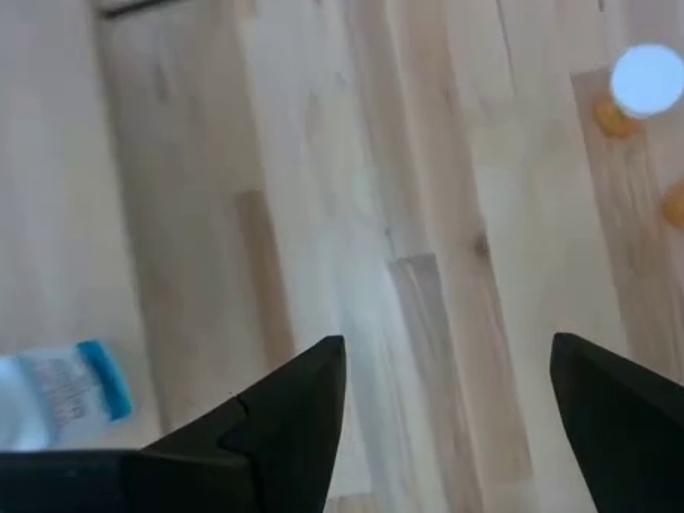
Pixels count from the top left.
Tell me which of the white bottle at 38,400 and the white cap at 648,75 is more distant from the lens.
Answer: The white cap is deeper.
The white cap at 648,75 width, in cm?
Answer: It's about 4.8 centimetres across.
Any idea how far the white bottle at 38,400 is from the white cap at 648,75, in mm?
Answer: About 380 millimetres apart.
